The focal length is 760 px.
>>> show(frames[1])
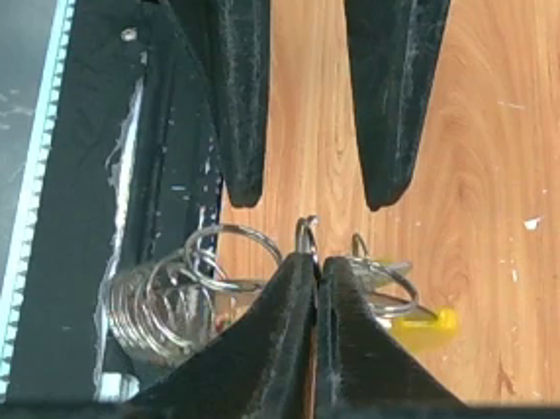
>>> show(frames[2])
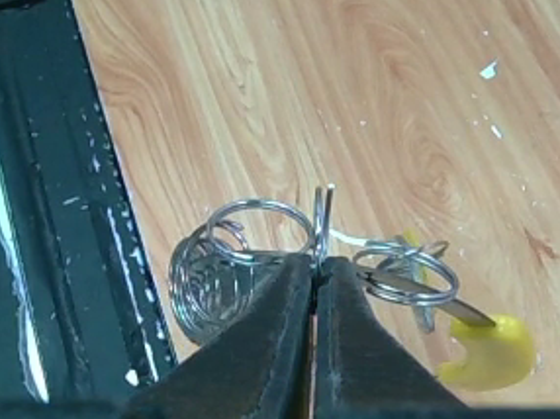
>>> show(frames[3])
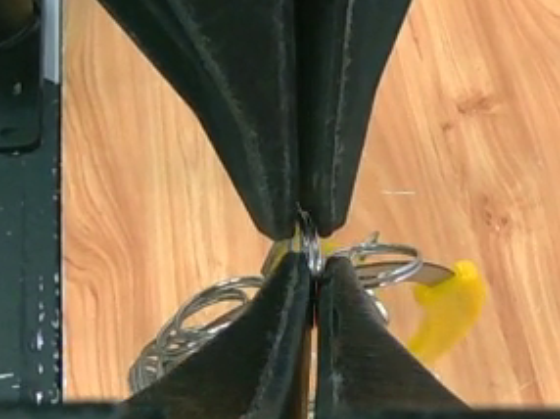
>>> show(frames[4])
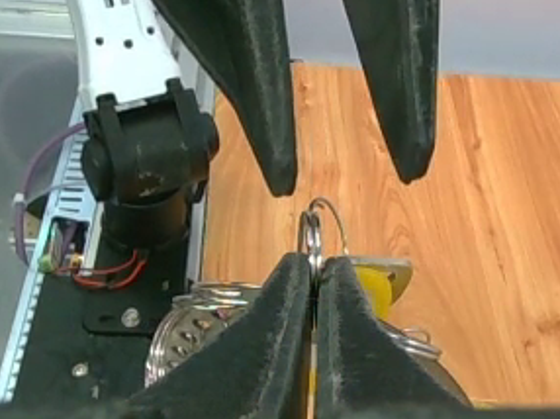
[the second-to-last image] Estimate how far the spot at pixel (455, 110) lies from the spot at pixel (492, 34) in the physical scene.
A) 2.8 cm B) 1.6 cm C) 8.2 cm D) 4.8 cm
C) 8.2 cm

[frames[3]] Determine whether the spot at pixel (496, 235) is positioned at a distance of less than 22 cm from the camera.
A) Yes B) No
B) No

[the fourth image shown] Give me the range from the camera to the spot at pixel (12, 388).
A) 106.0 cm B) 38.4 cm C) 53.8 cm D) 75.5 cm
C) 53.8 cm

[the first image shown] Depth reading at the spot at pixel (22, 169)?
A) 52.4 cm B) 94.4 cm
A) 52.4 cm

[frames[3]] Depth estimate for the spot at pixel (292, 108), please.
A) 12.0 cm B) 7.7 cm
A) 12.0 cm

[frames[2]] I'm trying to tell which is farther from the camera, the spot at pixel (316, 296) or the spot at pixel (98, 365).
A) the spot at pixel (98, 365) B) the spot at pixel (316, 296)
A) the spot at pixel (98, 365)

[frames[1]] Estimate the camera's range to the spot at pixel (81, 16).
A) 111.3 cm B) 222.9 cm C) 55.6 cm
C) 55.6 cm

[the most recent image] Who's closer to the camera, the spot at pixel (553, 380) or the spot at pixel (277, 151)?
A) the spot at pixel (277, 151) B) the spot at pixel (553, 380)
A) the spot at pixel (277, 151)

